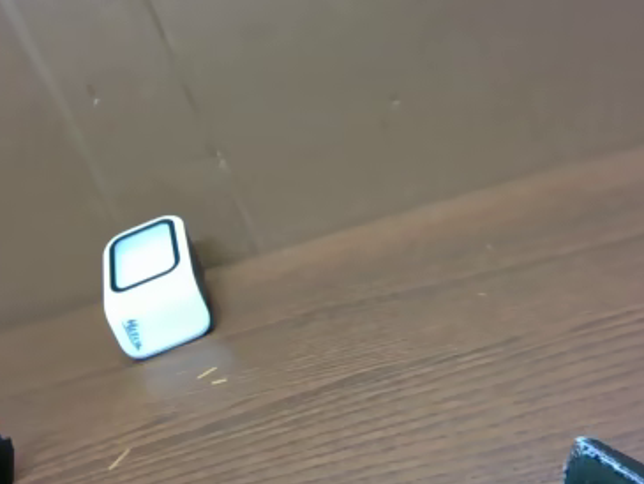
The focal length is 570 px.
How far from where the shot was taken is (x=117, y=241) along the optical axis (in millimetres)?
582

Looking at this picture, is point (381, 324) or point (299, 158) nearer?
point (381, 324)

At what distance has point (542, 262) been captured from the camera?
0.459 meters

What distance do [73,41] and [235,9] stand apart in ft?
0.572

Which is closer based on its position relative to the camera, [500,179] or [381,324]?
[381,324]

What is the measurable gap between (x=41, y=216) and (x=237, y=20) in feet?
1.091

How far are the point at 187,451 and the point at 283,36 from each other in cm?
39.5

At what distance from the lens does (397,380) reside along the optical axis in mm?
389

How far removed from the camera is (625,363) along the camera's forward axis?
13.34 inches

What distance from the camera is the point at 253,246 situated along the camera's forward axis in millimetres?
670

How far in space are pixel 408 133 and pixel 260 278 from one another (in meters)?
0.216

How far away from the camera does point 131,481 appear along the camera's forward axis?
1.261 ft

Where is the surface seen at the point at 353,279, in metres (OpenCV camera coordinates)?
(0.028, 0.035, 0.534)

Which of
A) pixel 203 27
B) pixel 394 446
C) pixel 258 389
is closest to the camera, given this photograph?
pixel 394 446

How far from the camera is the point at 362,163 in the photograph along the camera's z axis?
0.620 meters

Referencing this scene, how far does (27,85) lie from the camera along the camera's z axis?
600mm

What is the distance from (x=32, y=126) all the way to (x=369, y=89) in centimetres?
37.2

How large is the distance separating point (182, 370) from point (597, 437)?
326 millimetres

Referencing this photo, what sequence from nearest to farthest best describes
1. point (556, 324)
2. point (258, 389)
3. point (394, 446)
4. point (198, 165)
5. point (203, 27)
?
point (394, 446), point (556, 324), point (258, 389), point (203, 27), point (198, 165)

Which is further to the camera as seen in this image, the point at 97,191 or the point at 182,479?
the point at 97,191

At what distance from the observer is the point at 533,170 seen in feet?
2.011

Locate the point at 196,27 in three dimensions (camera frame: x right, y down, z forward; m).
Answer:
(-0.125, -0.213, 0.568)

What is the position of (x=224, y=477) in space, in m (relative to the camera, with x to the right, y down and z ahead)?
(-0.063, 0.152, 0.360)
